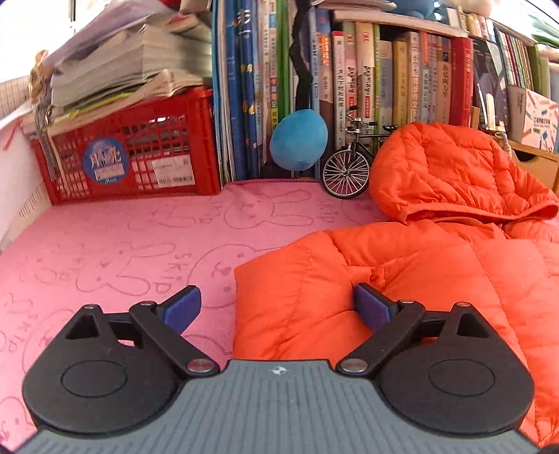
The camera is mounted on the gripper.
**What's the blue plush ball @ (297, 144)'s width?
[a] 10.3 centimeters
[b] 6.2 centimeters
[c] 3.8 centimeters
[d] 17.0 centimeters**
b

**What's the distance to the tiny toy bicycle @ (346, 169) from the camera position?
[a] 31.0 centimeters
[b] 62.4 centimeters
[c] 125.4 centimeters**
a

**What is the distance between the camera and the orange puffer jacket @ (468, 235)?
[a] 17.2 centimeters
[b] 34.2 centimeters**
a

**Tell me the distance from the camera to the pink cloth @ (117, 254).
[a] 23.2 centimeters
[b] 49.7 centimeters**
a

